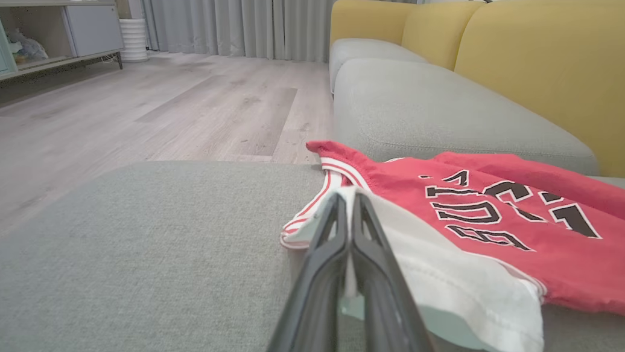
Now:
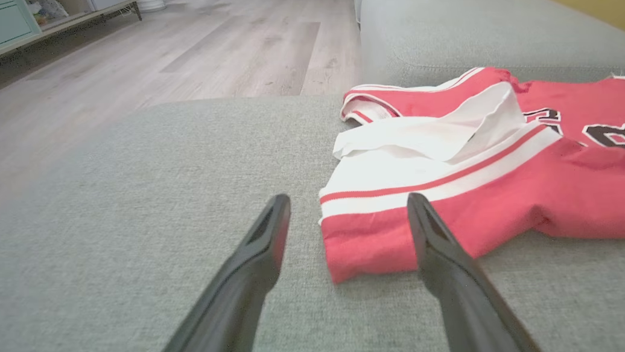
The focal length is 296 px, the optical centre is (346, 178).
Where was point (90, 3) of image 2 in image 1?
[73, 49]
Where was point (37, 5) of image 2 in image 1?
[18, 45]
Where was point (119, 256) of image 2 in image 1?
[111, 304]
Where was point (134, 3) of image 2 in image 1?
[117, 53]
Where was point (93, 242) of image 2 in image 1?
[86, 290]
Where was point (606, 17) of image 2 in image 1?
[538, 109]
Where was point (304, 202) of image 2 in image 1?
[277, 261]
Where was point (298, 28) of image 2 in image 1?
[276, 91]
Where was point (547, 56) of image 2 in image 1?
[487, 141]
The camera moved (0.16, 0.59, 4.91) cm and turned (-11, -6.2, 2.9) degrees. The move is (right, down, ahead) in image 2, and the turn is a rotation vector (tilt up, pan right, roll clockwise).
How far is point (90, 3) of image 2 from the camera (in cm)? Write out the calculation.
Match in image 1: (73, 49)
Lens distortion: too large to triangulate
Depth by eye ≈ 177.3 cm
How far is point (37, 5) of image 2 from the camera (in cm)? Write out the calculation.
Match in image 1: (18, 45)
Lens distortion: too large to triangulate
Depth by eye ≈ 157.6 cm
